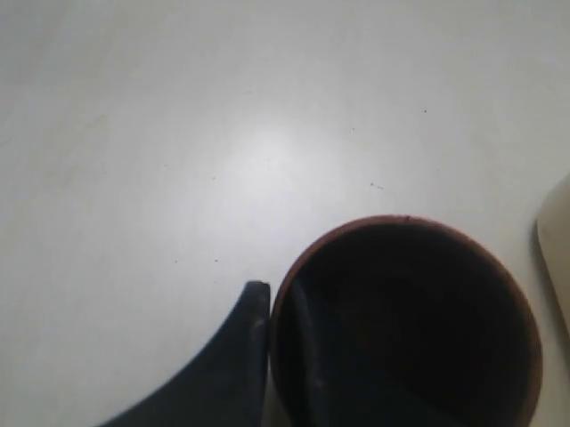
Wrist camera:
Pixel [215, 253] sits 20.9cm from the camera.
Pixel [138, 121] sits 24.5cm from the camera.
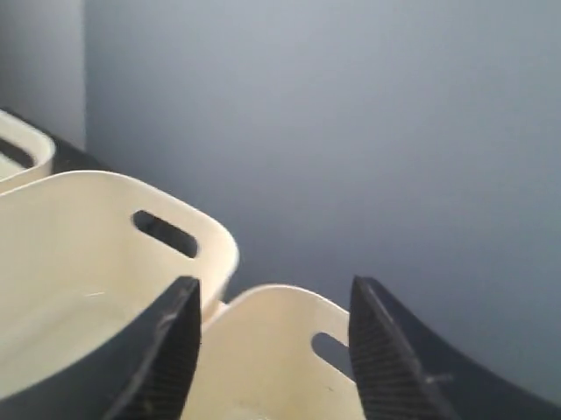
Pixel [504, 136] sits 57.3cm from the camera.
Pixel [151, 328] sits 8.6cm from the camera.
